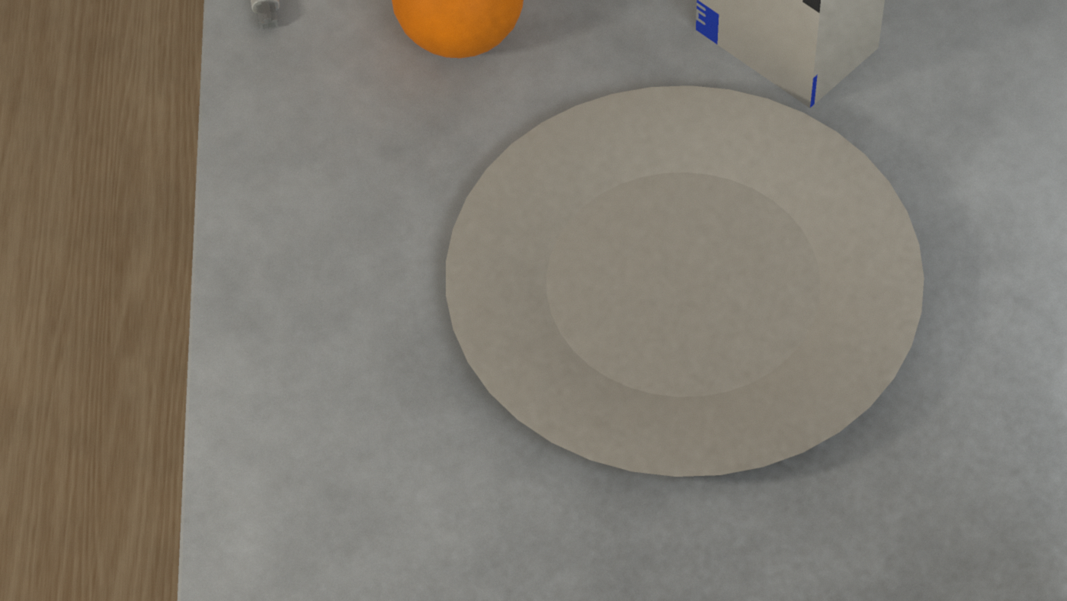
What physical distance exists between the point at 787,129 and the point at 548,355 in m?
0.208

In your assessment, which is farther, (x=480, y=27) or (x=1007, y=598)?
(x=480, y=27)

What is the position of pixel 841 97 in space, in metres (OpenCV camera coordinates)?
(0.185, -0.122, 1.398)

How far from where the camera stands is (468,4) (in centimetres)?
136.9

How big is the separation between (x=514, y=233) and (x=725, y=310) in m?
0.129

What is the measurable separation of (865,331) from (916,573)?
0.146m

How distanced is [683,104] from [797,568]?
0.307 m

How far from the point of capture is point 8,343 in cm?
210.2

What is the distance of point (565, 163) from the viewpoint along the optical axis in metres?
1.362

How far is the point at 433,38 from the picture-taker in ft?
4.543

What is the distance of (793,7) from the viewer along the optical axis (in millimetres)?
1338

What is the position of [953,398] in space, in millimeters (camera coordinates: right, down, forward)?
(230, 54, 1275)

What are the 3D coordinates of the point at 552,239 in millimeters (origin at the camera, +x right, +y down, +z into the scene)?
(11, -35, 1339)

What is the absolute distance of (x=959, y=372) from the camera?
1.284 metres

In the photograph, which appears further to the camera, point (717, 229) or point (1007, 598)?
point (717, 229)

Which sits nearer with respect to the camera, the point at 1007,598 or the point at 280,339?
the point at 1007,598

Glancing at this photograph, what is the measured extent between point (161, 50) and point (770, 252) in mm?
1108

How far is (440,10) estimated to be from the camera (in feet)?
4.496

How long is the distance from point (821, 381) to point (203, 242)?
0.366 meters

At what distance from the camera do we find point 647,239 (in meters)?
1.338

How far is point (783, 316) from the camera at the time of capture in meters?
1.304
